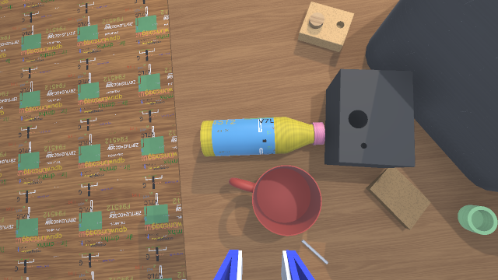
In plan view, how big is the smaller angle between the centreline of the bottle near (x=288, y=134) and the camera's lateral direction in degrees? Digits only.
2
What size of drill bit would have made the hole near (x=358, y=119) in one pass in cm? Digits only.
2.2
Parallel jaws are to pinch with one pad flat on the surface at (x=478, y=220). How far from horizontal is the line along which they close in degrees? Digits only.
89
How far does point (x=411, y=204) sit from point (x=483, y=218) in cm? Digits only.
9.1
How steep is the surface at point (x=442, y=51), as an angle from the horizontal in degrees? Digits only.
90
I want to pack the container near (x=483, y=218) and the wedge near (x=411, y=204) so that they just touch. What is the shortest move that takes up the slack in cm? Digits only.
3.5
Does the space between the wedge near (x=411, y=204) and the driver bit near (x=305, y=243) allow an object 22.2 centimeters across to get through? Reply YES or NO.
NO.
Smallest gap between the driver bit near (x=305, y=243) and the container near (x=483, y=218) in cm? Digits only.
17.9
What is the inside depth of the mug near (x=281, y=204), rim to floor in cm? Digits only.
5.9
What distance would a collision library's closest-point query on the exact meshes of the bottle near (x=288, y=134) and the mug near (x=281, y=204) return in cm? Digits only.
1.7
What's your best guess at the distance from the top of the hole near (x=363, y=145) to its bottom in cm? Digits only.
1.2
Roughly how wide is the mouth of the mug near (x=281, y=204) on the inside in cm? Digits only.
7.7
